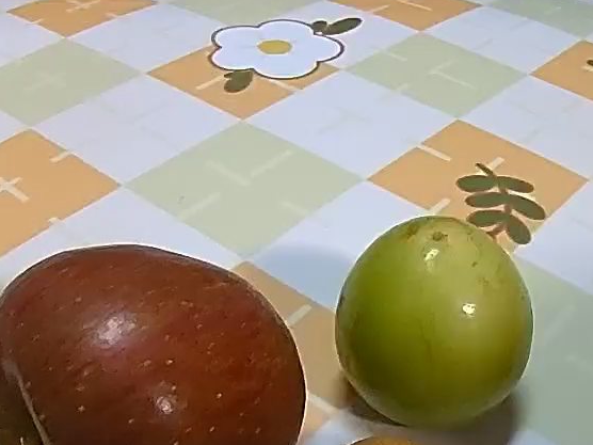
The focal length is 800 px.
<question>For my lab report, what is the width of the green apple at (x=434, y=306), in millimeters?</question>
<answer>45</answer>
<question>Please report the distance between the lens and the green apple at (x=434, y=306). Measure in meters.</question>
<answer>0.167</answer>
